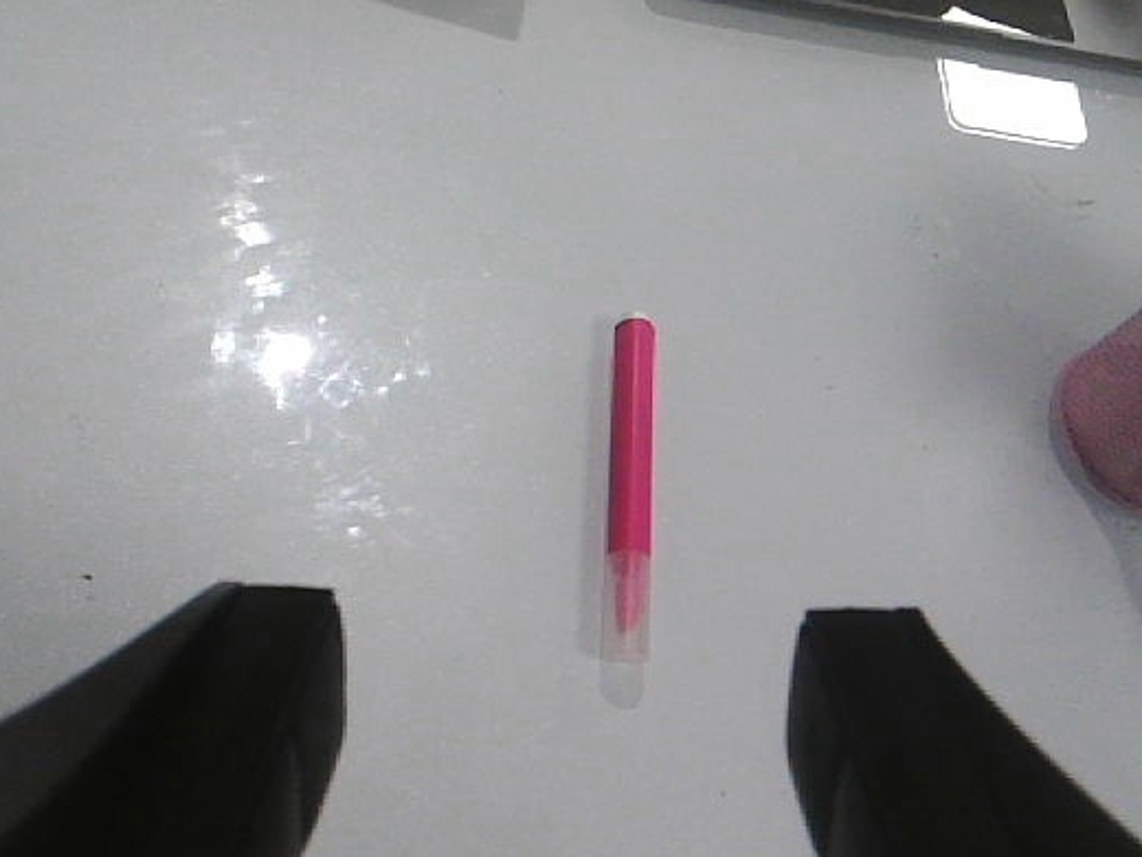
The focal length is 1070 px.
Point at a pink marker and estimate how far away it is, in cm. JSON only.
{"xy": [633, 379], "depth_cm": 39.1}
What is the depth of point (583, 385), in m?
0.40
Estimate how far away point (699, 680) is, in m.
0.36
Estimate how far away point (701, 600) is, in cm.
37.3
